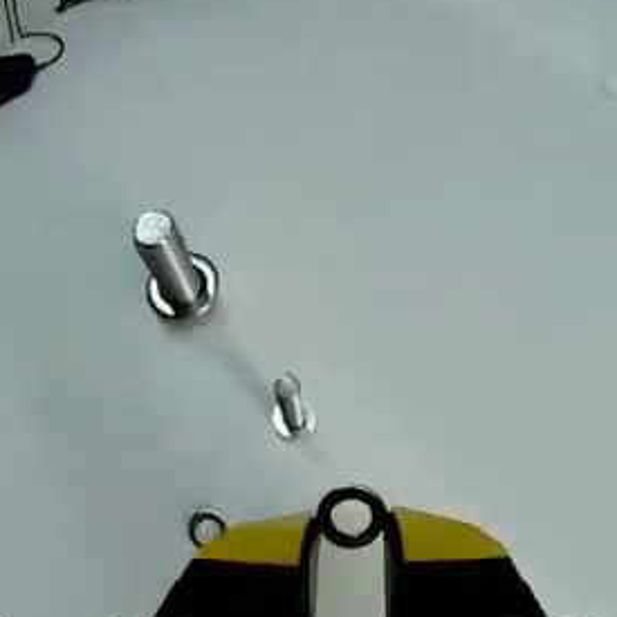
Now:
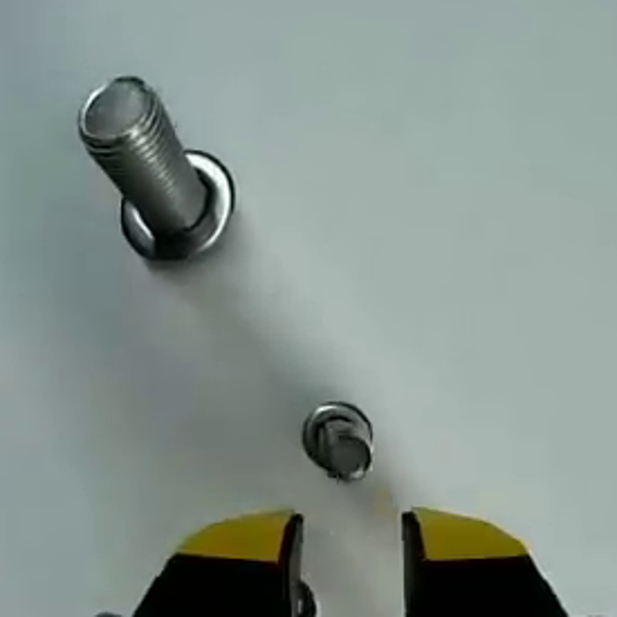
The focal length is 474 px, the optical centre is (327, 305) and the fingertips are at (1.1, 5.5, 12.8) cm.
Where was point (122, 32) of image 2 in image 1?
[125, 164]
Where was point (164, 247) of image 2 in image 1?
[178, 311]
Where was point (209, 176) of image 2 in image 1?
[201, 269]
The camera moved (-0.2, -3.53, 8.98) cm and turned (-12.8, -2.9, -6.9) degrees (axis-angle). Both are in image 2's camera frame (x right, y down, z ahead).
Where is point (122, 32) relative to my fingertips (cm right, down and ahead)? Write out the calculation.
In image 1: (125, 164)
Lens distortion: too large to triangulate
Estimated depth ~ 17.7 cm
Right of the camera ~ -9.5 cm
Down from the camera ~ -12.6 cm
Offset = (right, down, depth) - fingertips = (-9.5, -12.6, 17.7) - (1.1, 5.5, 12.8) = (-10.6, -18.1, 4.9) cm
Between the fingers? no
